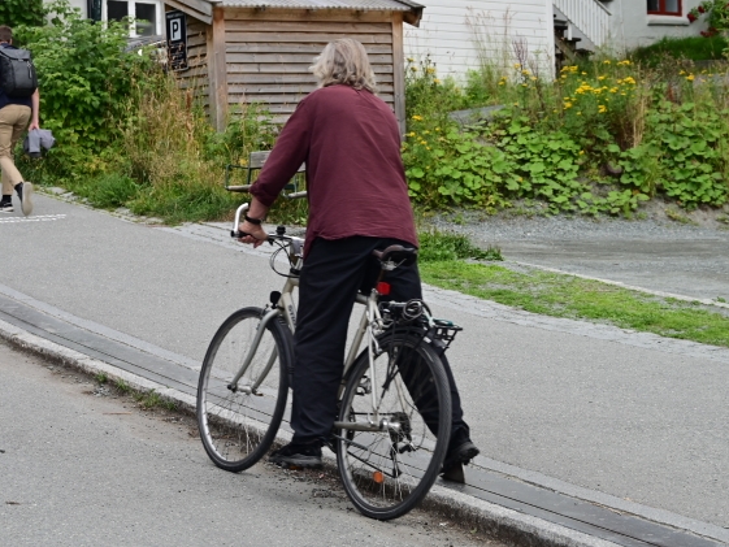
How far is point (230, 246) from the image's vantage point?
12915 mm

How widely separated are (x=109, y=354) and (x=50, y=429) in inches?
67.1

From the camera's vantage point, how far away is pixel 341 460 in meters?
6.11

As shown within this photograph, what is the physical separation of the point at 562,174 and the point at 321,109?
10.6m

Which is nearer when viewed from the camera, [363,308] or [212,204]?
[363,308]

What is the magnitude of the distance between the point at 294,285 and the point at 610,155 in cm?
1105

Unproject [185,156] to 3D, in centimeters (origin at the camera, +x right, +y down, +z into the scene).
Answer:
(-197, -129, 1556)

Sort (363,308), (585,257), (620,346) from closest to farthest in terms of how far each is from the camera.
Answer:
(363,308)
(620,346)
(585,257)

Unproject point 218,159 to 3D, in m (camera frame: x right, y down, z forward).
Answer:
(-1.61, -1.27, 15.69)

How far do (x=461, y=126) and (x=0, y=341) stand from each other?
912cm

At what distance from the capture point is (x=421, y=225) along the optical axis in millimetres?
14652

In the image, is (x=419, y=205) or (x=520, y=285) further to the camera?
(x=419, y=205)

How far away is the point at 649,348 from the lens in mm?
8986

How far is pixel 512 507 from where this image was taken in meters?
5.79

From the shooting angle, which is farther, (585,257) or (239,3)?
(239,3)

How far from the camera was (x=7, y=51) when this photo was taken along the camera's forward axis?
48.1 feet

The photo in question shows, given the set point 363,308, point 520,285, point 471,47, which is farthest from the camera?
point 471,47

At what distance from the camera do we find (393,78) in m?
18.9

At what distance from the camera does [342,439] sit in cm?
612

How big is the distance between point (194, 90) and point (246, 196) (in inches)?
131

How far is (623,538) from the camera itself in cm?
533

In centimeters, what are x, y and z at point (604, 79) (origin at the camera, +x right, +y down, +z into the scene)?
(300, -241, 1781)

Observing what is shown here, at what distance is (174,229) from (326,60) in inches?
308
